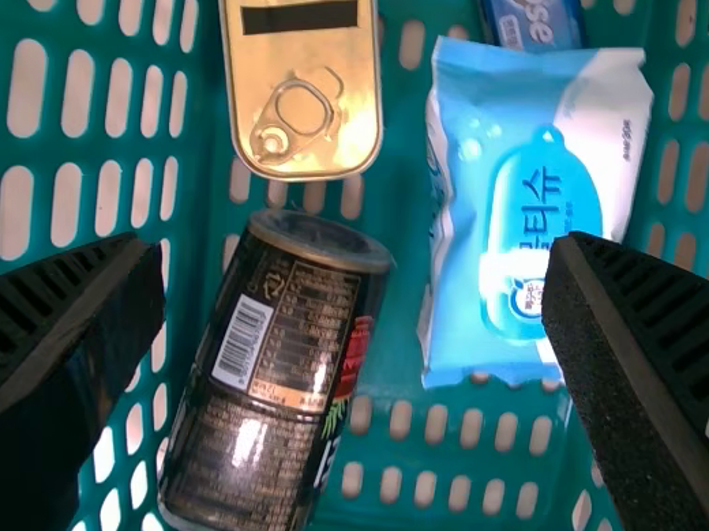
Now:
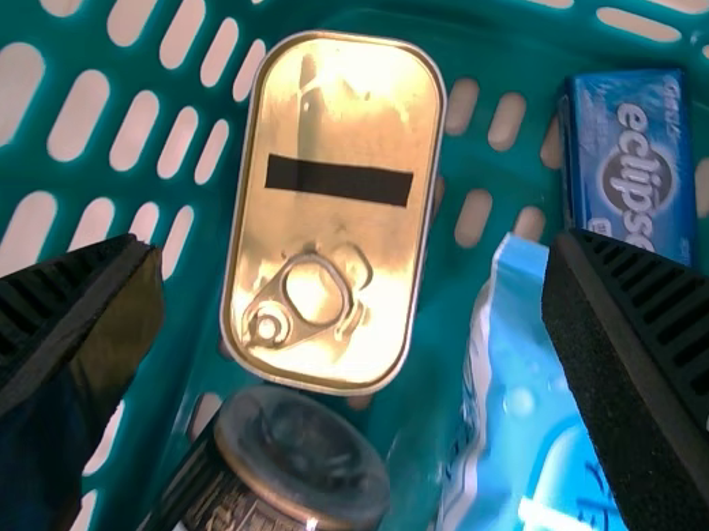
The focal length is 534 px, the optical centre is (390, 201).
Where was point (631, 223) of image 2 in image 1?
[532, 14]
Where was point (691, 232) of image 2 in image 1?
[578, 13]
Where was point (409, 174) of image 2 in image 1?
[355, 0]
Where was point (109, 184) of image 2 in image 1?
[124, 47]
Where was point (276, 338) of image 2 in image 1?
[280, 150]
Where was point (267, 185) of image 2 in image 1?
[246, 33]
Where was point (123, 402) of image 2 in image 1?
[168, 241]
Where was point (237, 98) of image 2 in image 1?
out of view
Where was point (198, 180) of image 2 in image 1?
[183, 48]
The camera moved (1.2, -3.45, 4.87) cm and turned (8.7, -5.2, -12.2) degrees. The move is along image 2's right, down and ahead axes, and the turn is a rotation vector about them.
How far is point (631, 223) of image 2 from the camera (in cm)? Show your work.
Same point in image 1: (532, 14)
Lens distortion: small
With the camera's turn undone = (532, 14) rotated by (-8.7, 5.2, 12.2) degrees = (607, 135)
Disparity in y = 135 - 223 = -88 px
Pixels from centre = 135 - 201 = -66 px
Depth = (focal length × move down - pixels from centre × move ahead) / disparity = (534 × (-3.45) - (-66) × 4.87) / (-88) = (-1842.3 - (-321.42)) / (-88) = -1520.88 / (-88) = 17.3 cm
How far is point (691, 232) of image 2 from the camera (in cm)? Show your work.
Same point in image 1: (578, 13)
Lens distortion: small
With the camera's turn undone = (578, 13) rotated by (-8.7, 5.2, 12.2) degrees = (654, 143)
Disparity in y = 143 - 232 = -89 px
Pixels from centre = 143 - 201 = -58 px
Depth = (focal length × move down - pixels from centre × move ahead) / disparity = (534 × (-3.45) - (-58) × 4.87) / (-89) = (-1842.3 - (-282.46)) / (-89) = -1559.84 / (-89) = 17.5 cm
